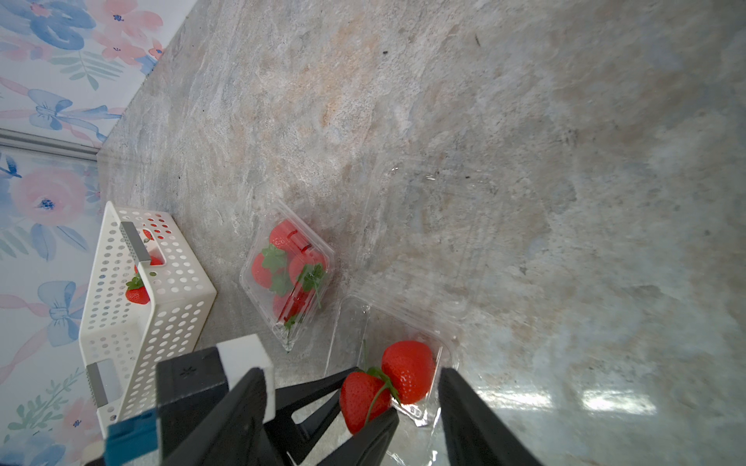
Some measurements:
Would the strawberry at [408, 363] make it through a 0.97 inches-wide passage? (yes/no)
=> no
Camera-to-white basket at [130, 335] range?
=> 20.5 inches
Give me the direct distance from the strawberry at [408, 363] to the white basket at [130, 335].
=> 23.5 inches
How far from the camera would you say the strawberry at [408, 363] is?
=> 7.5 inches
